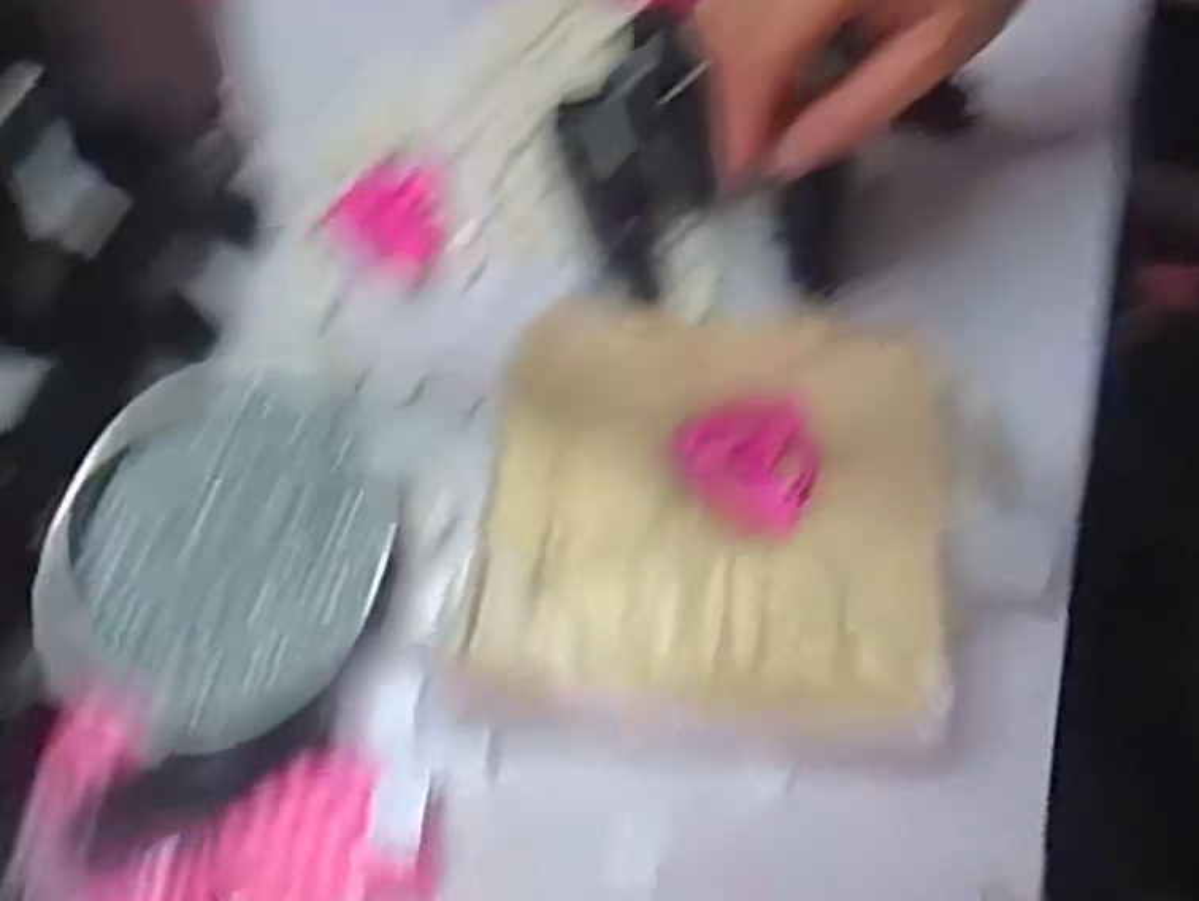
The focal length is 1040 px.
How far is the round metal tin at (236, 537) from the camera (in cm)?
41.9
